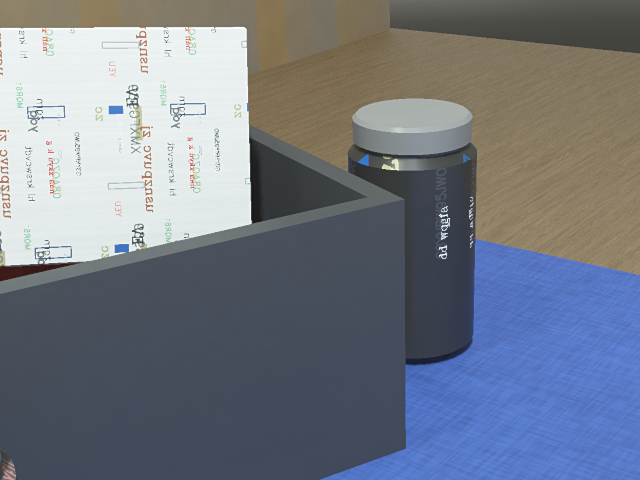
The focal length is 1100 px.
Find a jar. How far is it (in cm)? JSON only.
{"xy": [437, 212], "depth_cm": 54.0}
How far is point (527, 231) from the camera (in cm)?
287.7
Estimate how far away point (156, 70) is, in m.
0.46
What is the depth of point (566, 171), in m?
3.33
